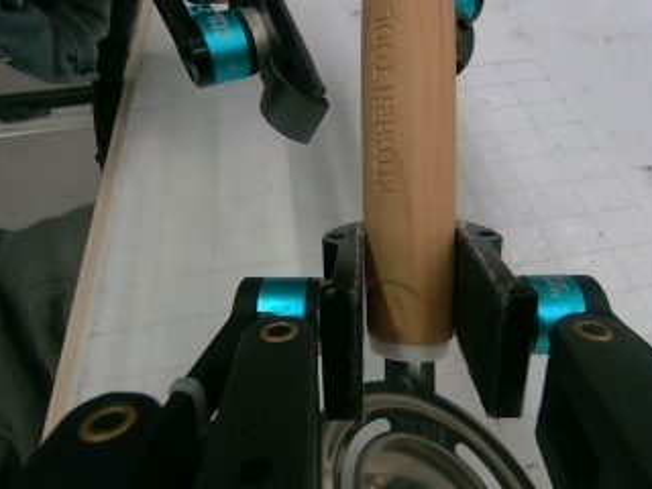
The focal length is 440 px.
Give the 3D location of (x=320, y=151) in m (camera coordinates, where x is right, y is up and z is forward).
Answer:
(-0.002, 0.048, 0.228)

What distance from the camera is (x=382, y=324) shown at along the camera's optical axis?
0.289 feet

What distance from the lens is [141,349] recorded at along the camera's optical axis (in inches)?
6.86

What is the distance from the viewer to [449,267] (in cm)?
8.8

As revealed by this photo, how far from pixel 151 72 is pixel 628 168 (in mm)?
276

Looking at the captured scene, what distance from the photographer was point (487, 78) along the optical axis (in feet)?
0.826

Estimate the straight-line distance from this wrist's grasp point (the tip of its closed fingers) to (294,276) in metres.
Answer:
0.082

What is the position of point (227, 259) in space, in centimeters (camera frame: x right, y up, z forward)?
(-4.2, -0.7, 19.4)

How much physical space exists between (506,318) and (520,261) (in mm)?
121

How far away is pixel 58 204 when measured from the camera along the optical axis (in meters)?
1.125

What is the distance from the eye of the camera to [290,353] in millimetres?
63

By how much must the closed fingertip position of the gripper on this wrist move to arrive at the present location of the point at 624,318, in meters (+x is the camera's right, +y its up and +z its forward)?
(0.096, -0.022, 0.048)

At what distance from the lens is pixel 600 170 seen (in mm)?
203

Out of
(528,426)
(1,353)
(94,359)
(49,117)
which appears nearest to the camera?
(528,426)

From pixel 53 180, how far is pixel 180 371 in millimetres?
1209

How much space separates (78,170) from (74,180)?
0.034 m

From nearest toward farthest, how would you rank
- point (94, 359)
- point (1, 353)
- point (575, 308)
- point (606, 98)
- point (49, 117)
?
1. point (575, 308)
2. point (94, 359)
3. point (606, 98)
4. point (1, 353)
5. point (49, 117)

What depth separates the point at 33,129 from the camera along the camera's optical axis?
51.30 inches

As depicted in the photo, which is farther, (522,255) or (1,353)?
(1,353)

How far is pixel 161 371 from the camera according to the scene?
16.8cm

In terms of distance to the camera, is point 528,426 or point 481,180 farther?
point 481,180

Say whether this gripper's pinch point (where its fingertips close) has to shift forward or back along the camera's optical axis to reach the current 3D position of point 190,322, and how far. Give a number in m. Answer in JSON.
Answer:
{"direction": "forward", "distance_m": 0.067}

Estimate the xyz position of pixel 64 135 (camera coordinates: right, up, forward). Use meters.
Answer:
(-0.718, 0.301, 1.277)

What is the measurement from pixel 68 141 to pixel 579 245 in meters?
1.377

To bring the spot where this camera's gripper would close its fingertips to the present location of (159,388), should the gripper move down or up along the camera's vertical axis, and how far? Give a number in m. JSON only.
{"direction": "down", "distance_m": 0.045}

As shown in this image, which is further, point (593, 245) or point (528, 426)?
point (593, 245)

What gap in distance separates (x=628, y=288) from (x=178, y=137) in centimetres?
22.7
